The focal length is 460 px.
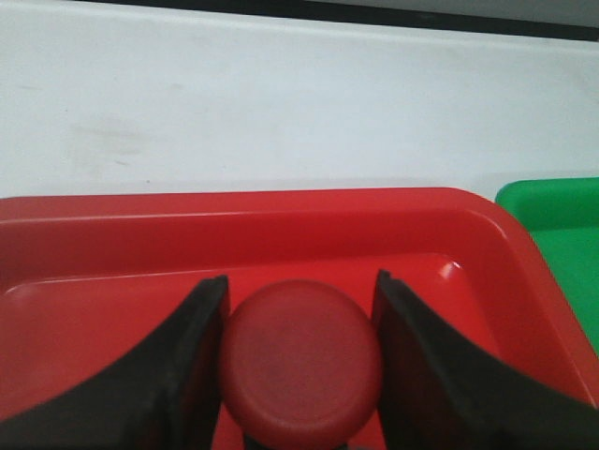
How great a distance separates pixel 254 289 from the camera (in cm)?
21.2

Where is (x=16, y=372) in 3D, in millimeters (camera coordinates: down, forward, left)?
(63, 174, 107)

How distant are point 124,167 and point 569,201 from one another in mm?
247

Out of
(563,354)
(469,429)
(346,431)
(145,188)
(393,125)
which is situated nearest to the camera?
(469,429)

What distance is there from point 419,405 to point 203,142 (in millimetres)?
210

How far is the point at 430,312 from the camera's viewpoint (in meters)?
0.096

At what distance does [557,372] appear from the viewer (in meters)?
0.189

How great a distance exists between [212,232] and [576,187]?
0.206 m

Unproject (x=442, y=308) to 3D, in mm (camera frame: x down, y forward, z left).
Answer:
(51, 226, -70)

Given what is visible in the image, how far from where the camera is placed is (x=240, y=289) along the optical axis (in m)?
0.211

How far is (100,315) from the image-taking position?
192mm

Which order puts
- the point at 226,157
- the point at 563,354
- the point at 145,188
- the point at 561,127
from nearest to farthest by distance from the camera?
the point at 563,354 → the point at 145,188 → the point at 226,157 → the point at 561,127

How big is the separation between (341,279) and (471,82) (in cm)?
21.3

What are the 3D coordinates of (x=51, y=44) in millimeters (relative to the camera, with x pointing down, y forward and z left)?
(-99, 287, 154)

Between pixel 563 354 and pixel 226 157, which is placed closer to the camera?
pixel 563 354

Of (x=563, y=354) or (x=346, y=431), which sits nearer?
(x=346, y=431)

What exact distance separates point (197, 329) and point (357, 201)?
13.9cm

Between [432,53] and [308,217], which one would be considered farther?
[432,53]

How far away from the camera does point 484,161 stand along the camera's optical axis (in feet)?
0.986

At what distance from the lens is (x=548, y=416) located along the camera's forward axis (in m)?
0.062

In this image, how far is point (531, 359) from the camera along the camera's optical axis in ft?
0.656

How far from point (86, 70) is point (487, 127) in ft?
0.870

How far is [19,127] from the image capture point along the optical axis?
0.802 feet
